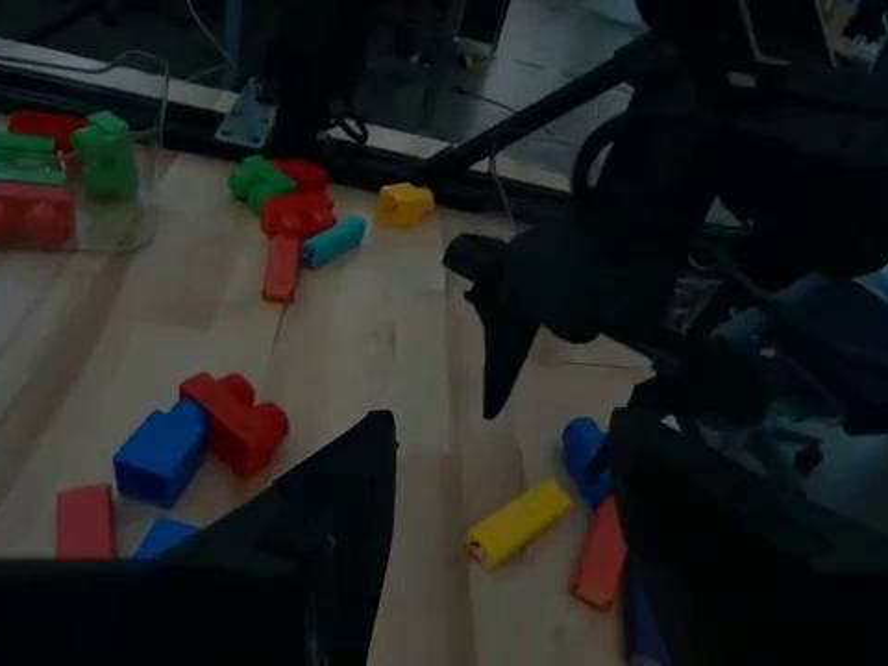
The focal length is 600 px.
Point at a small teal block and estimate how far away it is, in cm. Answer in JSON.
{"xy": [330, 243], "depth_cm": 53.2}
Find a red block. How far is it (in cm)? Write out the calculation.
Location: (84, 502)
Edges: (58, 522), (113, 522)
Apparent size = 113 - 58 = 55 px
Real size ≈ 2.6 cm
Depth = focal length * real size / apparent size = 600 * 2.6 / 55 = 28.4 cm
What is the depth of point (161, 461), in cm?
31.5
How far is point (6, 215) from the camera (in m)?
0.43
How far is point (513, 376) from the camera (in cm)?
36.6
